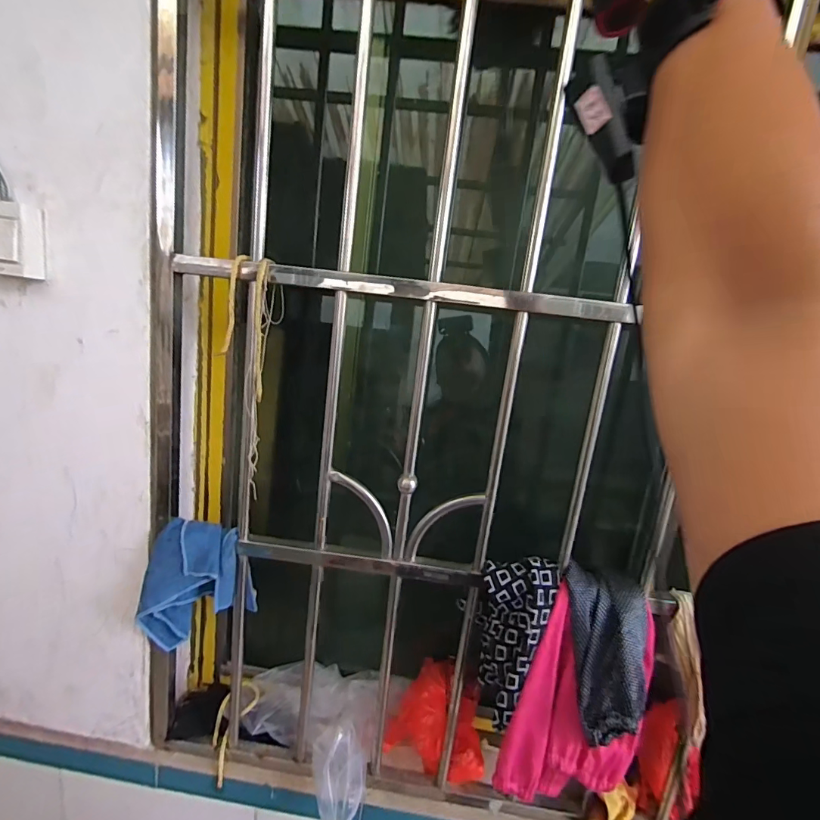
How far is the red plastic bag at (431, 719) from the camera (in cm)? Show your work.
Opposite edges: (433, 660), (433, 776)
Real size ≈ 18.6 cm
Apparent size = 776 - 660 = 116 px
Focal length ≈ 420 px
Distance from the camera = focal length × real size / apparent size = 420 × 18.6 / 116 = 67.3 cm
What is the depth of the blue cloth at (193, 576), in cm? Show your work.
Opposite edges: (174, 518), (174, 651)
Real size ≈ 19.2 cm
Apparent size = 651 - 518 = 133 px
Distance from the camera = focal length × real size / apparent size = 420 × 19.2 / 133 = 60.6 cm
